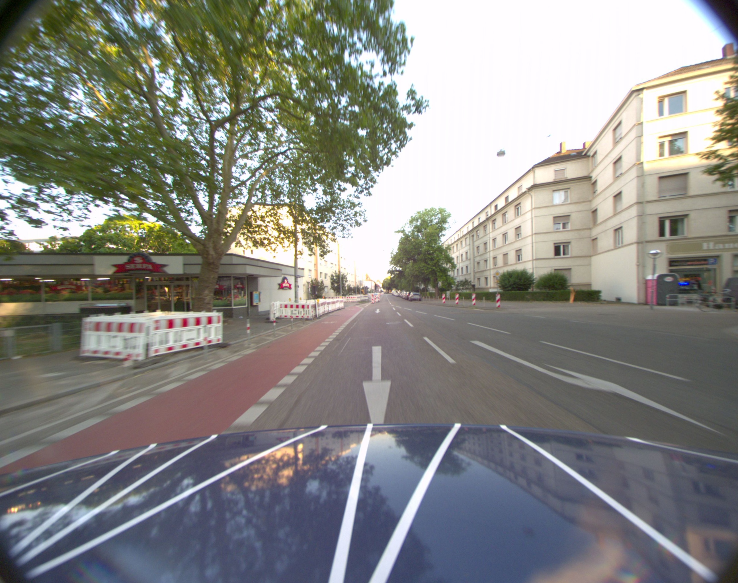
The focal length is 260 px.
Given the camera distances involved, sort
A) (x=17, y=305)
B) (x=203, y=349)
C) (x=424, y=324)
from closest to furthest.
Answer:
(x=203, y=349) → (x=424, y=324) → (x=17, y=305)

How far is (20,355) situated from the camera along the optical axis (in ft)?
24.7

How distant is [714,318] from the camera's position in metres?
12.1

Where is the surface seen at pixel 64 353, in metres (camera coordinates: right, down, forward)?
(-9.24, 1.80, 7.83)

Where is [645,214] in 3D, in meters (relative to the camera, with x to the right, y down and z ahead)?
(20.88, -6.07, 19.71)

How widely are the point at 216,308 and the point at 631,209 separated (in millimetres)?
32120

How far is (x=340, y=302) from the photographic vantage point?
2831 centimetres

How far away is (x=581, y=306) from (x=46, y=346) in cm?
2896

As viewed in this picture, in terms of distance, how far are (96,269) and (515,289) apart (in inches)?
1326

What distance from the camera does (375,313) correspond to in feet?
69.3

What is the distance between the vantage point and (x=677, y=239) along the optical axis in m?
19.1

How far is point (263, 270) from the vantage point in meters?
17.5

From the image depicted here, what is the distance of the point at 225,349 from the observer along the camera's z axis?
8.39m

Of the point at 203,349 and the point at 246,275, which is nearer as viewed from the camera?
the point at 203,349

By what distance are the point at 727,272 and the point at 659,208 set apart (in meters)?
6.00

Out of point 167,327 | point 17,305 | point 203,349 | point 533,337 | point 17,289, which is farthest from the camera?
point 17,289

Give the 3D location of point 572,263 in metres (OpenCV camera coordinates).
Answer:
(22.57, -3.45, 28.94)

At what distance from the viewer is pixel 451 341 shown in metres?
8.28

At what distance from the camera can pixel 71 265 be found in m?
15.5

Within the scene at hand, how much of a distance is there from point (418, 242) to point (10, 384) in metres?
44.4

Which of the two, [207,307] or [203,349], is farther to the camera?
[207,307]

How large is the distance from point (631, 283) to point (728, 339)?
55.8ft
